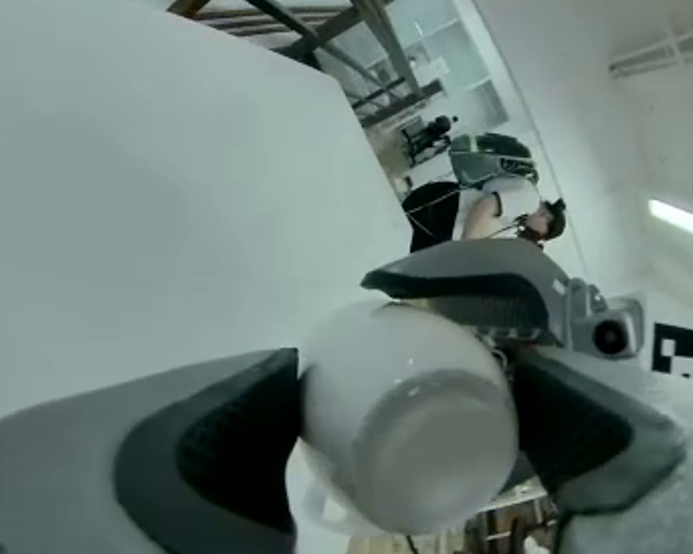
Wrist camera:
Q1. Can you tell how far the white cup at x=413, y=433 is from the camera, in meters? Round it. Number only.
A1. 0.07

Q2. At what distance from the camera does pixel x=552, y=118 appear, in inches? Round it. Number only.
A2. 119

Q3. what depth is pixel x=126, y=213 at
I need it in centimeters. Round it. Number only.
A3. 23

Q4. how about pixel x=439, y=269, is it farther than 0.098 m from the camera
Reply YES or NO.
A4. YES

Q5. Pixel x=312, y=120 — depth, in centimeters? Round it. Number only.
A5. 62

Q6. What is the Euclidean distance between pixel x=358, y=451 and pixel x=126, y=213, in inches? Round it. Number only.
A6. 10

